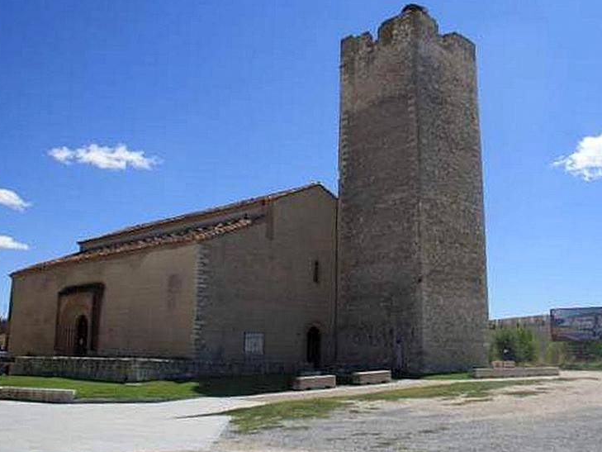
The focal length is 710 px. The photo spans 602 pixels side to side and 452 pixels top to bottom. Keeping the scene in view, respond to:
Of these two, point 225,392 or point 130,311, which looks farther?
point 130,311

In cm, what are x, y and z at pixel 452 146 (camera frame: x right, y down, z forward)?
(701, -366, 3268)

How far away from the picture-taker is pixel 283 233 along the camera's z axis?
31244mm

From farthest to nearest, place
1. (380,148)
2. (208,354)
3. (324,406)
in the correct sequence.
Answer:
(380,148) > (208,354) > (324,406)

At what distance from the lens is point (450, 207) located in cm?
3183

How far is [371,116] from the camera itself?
3340 cm

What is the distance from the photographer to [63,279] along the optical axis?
3666cm

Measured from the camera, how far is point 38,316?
38.1 metres

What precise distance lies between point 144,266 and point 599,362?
28.1 metres

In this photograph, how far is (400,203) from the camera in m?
31.2

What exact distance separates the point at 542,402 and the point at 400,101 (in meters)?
18.0

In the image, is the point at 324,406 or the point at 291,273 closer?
the point at 324,406

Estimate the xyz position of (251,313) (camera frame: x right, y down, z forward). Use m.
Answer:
(-2.05, 3.63, 29.45)

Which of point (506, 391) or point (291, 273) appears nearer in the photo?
point (506, 391)

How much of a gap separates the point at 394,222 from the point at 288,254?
16.0 ft

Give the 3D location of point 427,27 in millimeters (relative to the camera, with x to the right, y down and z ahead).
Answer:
(5841, -9161, 32693)

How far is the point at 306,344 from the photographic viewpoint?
31.8m

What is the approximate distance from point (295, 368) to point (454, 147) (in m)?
12.6

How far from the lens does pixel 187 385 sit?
22915 mm

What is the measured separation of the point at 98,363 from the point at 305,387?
23.6ft

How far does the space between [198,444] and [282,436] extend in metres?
1.56

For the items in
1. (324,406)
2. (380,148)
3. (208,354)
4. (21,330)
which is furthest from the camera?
(21,330)

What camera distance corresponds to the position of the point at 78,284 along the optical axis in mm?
34994
